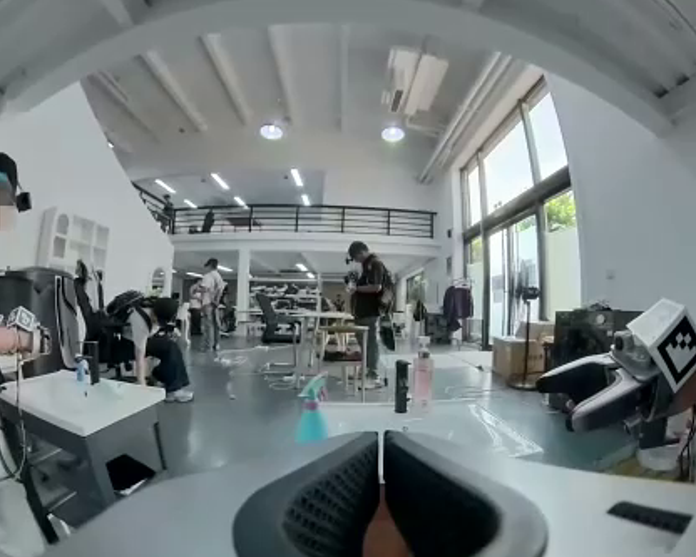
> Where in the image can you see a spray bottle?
(312, 417)
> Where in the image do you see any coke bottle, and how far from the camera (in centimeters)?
I can't see the coke bottle here.
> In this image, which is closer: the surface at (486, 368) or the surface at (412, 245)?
the surface at (486, 368)
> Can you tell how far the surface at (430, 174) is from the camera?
703 cm
